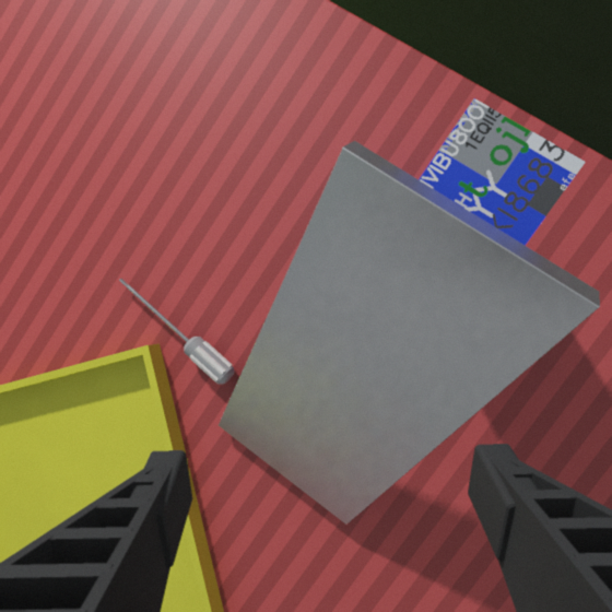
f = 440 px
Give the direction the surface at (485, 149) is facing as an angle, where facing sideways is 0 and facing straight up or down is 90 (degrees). 90
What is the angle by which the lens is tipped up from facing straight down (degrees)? 10
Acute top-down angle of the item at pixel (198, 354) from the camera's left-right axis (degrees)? 40
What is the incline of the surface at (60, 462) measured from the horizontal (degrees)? 0
